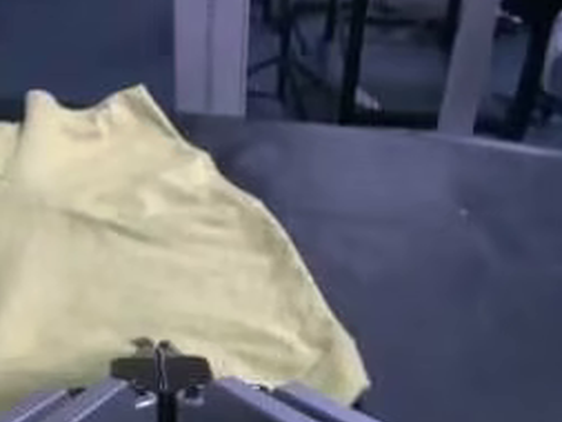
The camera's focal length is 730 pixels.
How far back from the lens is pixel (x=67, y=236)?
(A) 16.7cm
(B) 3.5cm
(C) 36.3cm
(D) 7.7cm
C
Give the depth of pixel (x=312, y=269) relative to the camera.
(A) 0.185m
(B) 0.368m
B
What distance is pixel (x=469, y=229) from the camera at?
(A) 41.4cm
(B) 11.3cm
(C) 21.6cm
A
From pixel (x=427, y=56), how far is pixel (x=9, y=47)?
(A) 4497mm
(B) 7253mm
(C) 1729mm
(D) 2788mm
C
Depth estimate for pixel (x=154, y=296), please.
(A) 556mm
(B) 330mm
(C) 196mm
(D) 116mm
B
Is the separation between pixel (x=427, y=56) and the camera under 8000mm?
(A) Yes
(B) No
A
